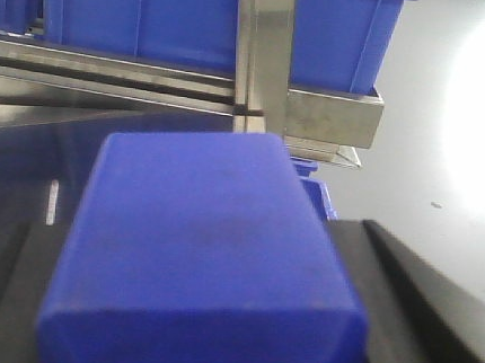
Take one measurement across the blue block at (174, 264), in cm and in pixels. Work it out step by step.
Actual span ≈ 3.9 cm
Edges: (58, 264), (341, 264)
Span in pixels = 341 − 58 = 283 px
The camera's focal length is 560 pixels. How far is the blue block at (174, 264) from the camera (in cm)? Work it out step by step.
Depth = focal length × actual span ÷ span in pixels = 560 × 3.9 ÷ 283 = 7.7 cm
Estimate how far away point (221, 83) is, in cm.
71.2
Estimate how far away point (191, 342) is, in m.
0.069
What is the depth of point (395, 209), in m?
1.661
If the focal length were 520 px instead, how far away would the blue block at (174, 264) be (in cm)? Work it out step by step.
Depth = focal length × actual span ÷ span in pixels = 520 × 3.9 ÷ 283 = 7.2 cm
